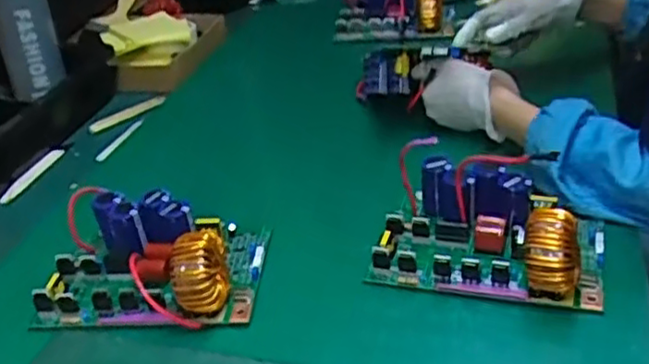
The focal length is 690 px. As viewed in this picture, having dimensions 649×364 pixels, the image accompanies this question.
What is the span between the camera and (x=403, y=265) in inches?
22.96

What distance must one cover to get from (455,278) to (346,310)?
0.099 meters

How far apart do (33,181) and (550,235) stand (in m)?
0.592

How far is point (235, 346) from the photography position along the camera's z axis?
0.547 m

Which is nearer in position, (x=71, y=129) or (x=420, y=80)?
(x=420, y=80)

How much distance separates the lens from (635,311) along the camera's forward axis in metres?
0.532

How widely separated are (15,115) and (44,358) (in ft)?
1.567

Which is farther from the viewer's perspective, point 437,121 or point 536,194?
point 437,121

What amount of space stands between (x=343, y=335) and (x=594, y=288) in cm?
20.6

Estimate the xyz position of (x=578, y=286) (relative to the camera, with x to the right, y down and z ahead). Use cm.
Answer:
(20.7, 8.5, 55.8)

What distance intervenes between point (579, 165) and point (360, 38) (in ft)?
1.754

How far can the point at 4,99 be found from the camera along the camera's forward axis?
0.936m

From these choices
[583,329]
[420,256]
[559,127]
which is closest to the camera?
[583,329]

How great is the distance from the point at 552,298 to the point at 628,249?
4.22 inches

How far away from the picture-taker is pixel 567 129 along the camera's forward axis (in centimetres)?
66.5

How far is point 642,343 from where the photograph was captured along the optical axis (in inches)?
19.76

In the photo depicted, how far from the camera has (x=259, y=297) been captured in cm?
57.5

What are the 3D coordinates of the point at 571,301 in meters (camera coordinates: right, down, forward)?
(0.196, 0.095, 0.542)

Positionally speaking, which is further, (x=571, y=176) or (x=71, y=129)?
(x=71, y=129)

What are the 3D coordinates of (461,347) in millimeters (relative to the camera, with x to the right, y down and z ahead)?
(107, 129, 534)

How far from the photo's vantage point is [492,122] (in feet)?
2.410

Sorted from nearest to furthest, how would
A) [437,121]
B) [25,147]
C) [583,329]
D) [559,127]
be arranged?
[583,329] < [559,127] < [437,121] < [25,147]

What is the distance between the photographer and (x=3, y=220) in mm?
753
